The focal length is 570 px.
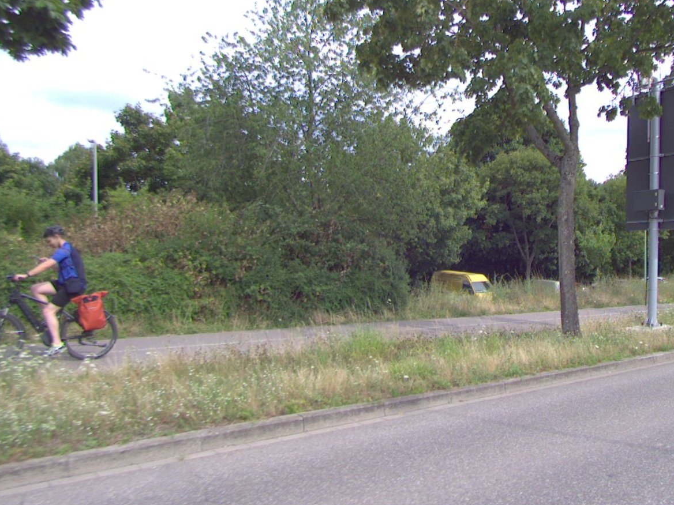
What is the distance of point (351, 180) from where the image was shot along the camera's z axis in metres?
15.3

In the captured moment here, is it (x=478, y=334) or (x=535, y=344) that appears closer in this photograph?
(x=535, y=344)

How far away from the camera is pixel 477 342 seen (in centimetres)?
928

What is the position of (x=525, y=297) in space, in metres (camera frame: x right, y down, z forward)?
(6.40, 1.47, 18.82)

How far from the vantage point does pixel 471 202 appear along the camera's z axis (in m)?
32.8

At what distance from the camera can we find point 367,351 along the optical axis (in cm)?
811

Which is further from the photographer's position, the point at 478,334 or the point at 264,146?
the point at 264,146

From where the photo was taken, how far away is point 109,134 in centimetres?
2531

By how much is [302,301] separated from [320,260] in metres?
1.27

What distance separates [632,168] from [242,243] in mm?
9458

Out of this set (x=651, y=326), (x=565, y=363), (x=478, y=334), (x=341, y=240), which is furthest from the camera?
(x=341, y=240)

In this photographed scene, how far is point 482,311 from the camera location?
1612 centimetres

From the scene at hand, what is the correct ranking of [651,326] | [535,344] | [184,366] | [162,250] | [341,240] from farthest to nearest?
[341,240] > [162,250] > [651,326] > [535,344] > [184,366]

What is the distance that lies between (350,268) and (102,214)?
5.98 metres

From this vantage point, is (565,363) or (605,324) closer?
(565,363)

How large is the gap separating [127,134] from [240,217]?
12304mm

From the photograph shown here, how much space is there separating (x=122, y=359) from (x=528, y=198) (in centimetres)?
3475

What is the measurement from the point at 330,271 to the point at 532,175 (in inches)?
1088

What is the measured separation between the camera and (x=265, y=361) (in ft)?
25.5

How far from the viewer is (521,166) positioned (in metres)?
38.3

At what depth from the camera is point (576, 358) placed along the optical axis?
27.8 ft

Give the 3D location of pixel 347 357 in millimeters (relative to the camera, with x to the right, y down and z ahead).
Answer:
(159, 1421, 8071)

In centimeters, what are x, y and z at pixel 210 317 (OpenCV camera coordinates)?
(-264, 135, 1259)
